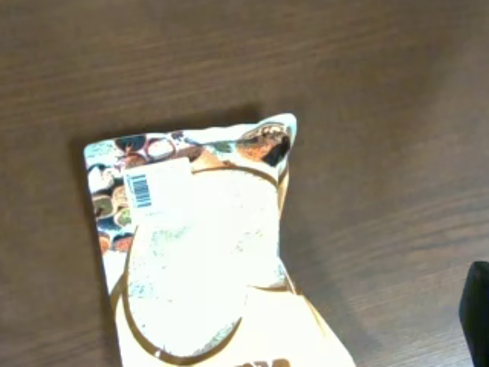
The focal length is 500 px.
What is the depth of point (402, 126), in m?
0.40
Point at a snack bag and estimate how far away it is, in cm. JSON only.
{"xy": [223, 331], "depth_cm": 34.1}
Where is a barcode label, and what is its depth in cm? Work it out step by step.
Pixel: (159, 182)
Opposite edges: (129, 200), (190, 188)
Size in pixels = √((190 − 129)² + (200 − 188)²) = 62 px
True size ≈ 4.5 cm
Distance from the camera = focal length × true size / size in pixels = 500 × 4.5 / 62 = 36.3 cm
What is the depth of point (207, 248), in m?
0.35
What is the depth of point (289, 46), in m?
0.40
